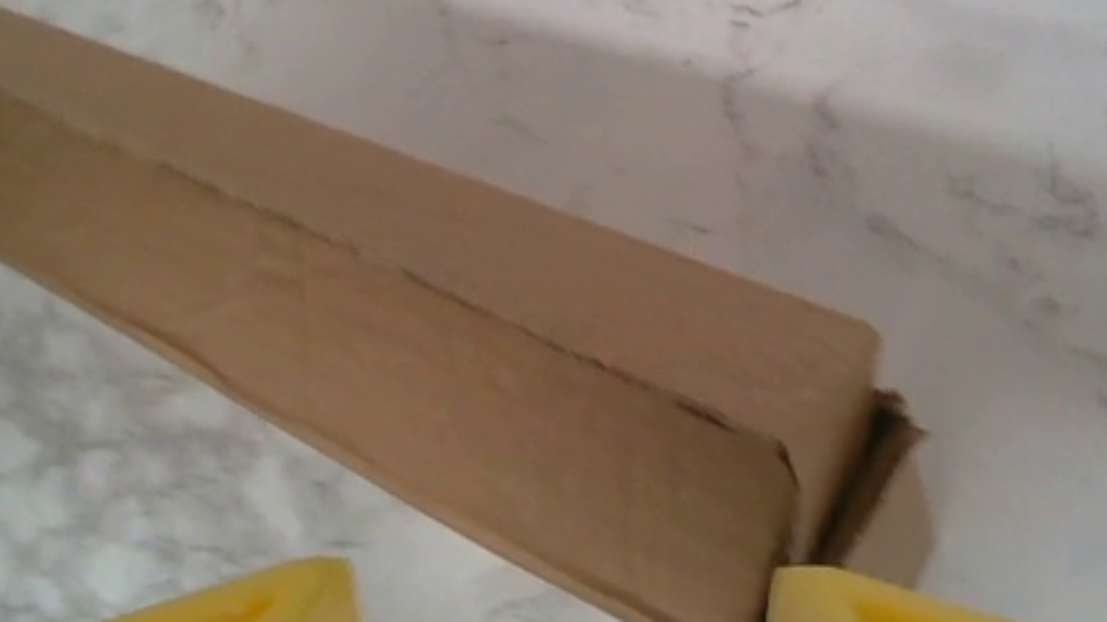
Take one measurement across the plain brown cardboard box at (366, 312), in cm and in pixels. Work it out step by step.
Actual span: about 6.2 cm
Edges: (318, 445), (421, 164)
Span in pixels = sqrt((421 - 318)^2 + (445 - 164)^2) = 299 px
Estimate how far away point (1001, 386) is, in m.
0.312
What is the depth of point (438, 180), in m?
0.212
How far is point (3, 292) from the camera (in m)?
0.486
